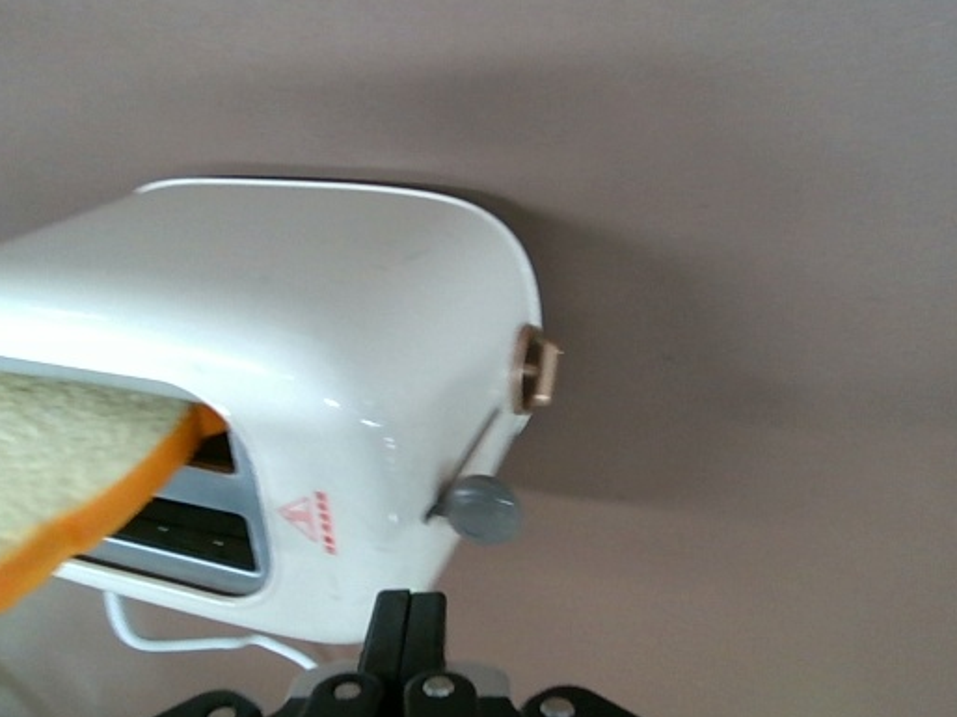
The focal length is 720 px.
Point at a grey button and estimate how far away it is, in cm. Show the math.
Position in the image: (481, 509)
Edges: (447, 492), (517, 527)
Apparent size = √((517 - 447)² + (527 - 492)²) = 78 px
Real size ≈ 2.4 cm
Depth = focal length · real size / apparent size = 720 · 2.4 / 78 = 22.2 cm
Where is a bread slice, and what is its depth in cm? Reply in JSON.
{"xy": [8, 501], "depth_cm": 21.7}
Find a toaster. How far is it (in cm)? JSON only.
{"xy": [287, 341], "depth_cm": 20.8}
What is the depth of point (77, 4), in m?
0.346
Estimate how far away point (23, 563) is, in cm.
20.3
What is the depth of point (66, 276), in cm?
24.2
